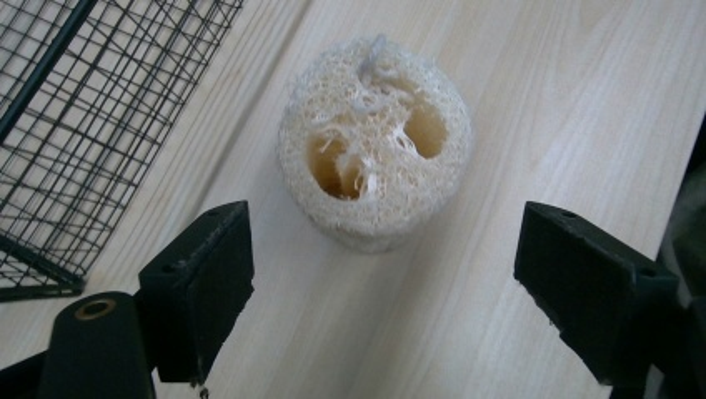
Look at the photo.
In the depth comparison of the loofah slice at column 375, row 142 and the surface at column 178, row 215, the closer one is the loofah slice at column 375, row 142.
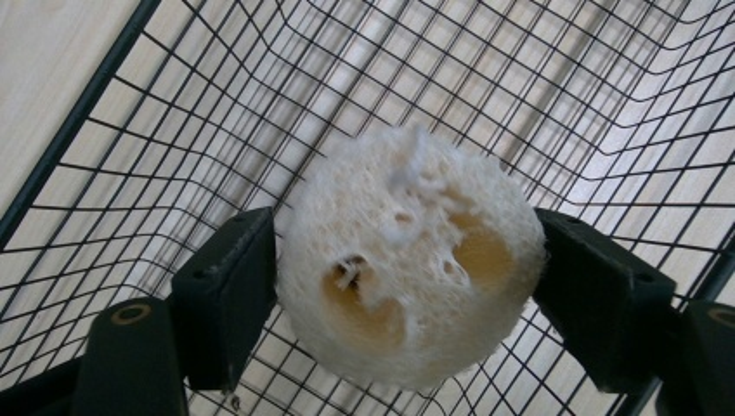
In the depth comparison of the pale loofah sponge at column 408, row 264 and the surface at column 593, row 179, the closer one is the pale loofah sponge at column 408, row 264.
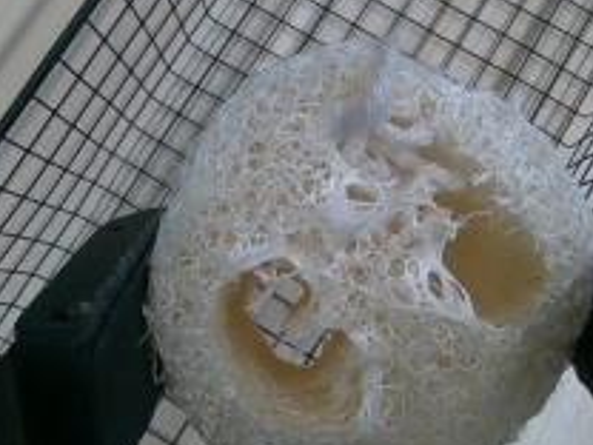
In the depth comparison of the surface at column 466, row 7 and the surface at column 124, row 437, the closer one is the surface at column 124, row 437.
